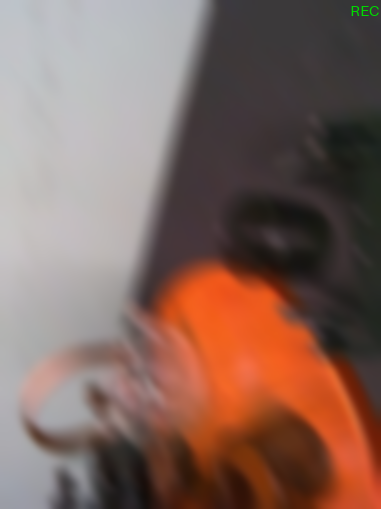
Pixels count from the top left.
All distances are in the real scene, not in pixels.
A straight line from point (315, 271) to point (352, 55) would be 16.3 cm long.
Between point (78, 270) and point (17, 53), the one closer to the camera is point (17, 53).
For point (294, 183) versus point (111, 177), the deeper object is point (111, 177).
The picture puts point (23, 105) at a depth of 36.0 cm.
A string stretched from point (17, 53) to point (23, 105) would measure 5.1 cm.
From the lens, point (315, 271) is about 24.7 cm away.
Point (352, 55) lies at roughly 22.9 cm from the camera.
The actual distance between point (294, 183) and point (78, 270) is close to 36.7 cm.
